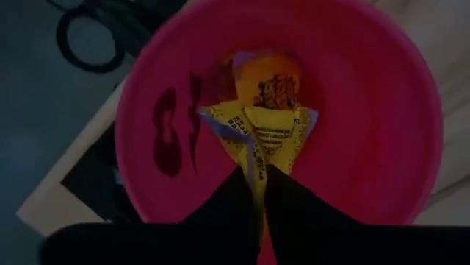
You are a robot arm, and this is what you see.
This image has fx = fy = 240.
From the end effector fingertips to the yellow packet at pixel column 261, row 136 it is 2 centimetres.
